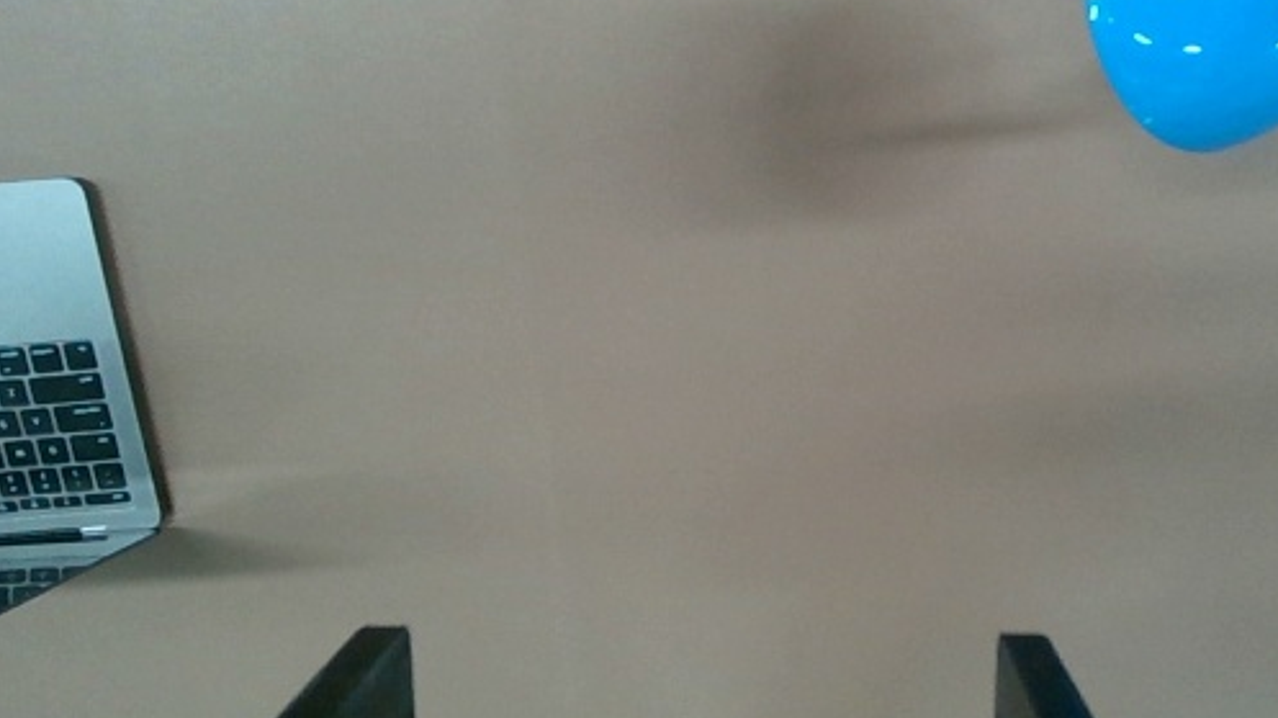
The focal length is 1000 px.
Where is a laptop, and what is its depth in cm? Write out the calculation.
Location: (55, 474)
Edges: (56, 181), (56, 582)
Apparent size = 582 − 181 = 401 px
Real size ≈ 23.6 cm
Distance from the camera = focal length × real size ÷ apparent size = 1000 × 23.6 ÷ 401 = 58.9 cm
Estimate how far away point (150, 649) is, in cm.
61.6
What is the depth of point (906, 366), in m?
0.59
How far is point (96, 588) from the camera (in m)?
0.61
